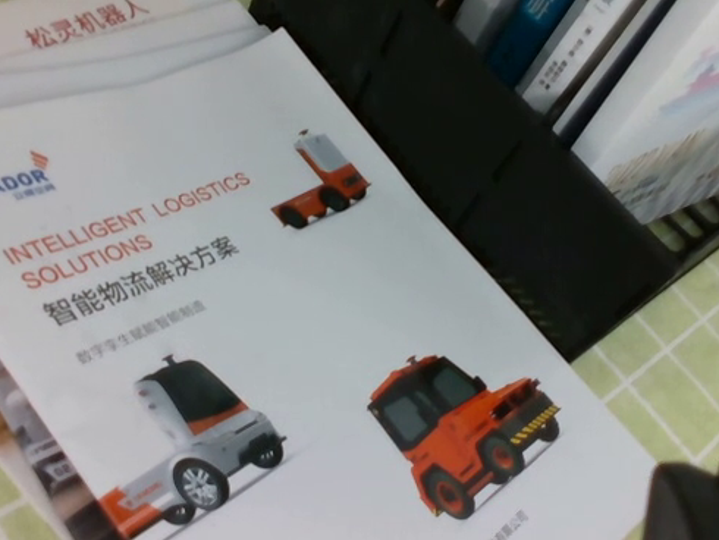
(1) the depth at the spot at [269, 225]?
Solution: 38.9 cm
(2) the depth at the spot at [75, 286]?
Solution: 33.7 cm
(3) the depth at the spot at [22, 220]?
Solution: 34.3 cm
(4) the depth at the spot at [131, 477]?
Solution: 30.6 cm
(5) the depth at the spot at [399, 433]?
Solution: 35.8 cm
